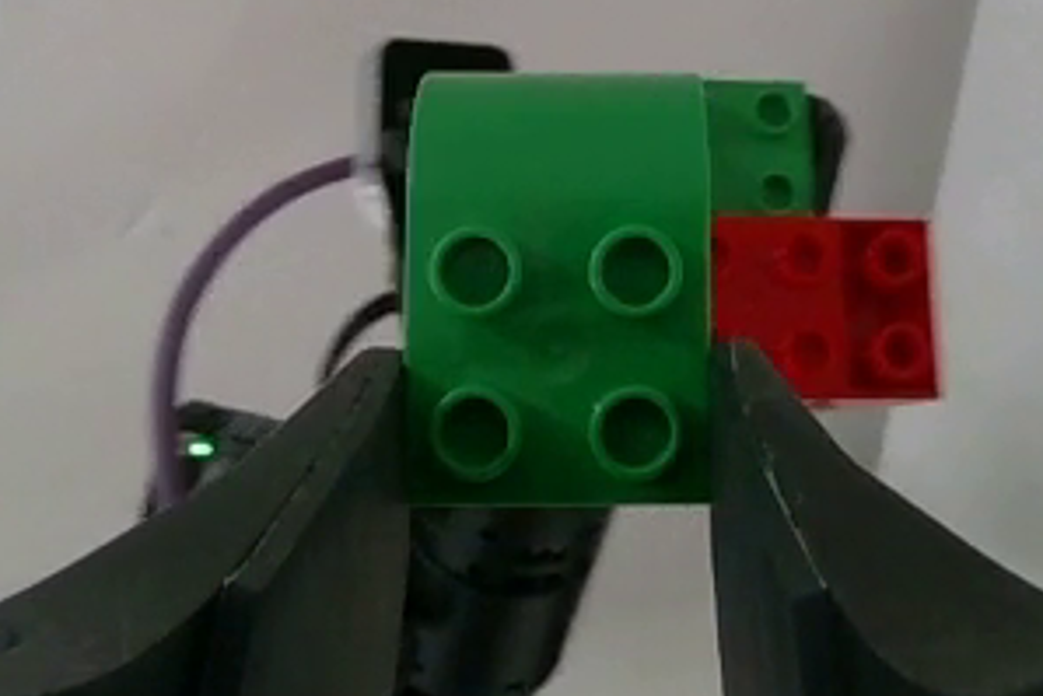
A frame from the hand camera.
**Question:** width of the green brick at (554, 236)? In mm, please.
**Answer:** It measures about 31 millimetres.

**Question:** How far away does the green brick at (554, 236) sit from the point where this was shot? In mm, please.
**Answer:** Close to 140 millimetres.

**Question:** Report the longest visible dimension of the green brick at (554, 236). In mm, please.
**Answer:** It comes to about 44 millimetres.

